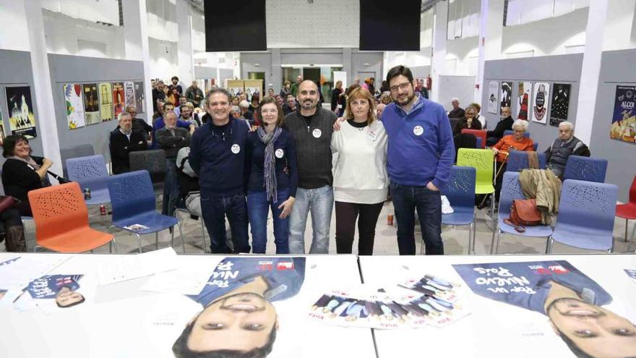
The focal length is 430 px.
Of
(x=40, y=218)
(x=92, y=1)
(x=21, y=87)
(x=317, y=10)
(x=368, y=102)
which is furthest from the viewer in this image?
(x=317, y=10)

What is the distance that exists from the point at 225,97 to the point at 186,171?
1.39 metres

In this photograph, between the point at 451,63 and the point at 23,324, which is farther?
the point at 451,63

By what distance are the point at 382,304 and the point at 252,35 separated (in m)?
5.69

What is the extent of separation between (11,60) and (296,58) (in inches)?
667

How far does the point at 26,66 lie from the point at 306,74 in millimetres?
17230

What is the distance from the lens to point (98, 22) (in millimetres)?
11008

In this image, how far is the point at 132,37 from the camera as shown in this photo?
9.23 meters

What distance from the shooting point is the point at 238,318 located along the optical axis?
66.1 inches

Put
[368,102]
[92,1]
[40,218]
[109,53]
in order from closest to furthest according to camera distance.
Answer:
[368,102], [40,218], [92,1], [109,53]

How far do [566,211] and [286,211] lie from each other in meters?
2.39

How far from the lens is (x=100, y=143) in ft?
26.7

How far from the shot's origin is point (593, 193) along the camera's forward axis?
351cm

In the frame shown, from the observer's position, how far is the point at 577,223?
361cm

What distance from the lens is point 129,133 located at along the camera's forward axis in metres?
5.56

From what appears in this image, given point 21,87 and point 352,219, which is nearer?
point 352,219

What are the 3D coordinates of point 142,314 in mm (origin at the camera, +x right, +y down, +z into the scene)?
(-704, 544, 1735)

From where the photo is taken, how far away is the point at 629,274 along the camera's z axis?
6.73ft

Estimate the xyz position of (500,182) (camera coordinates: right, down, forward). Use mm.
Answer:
(2310, 46, 5488)

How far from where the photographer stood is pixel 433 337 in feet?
5.13

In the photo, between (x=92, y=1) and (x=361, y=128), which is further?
(x=92, y=1)

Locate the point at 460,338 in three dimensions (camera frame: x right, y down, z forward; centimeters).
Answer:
(51, 57, 156)

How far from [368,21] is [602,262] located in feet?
16.8
